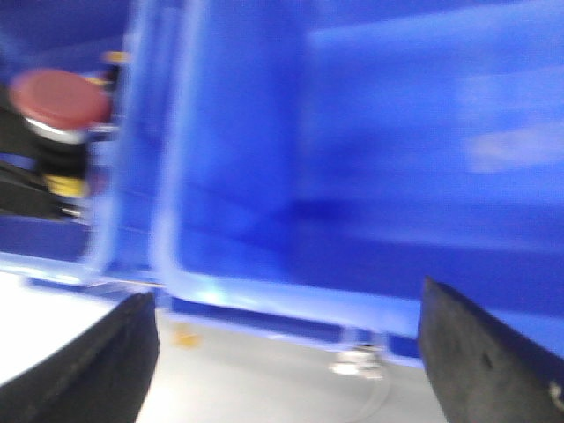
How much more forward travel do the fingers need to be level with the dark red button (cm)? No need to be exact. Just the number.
10
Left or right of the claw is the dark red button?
left
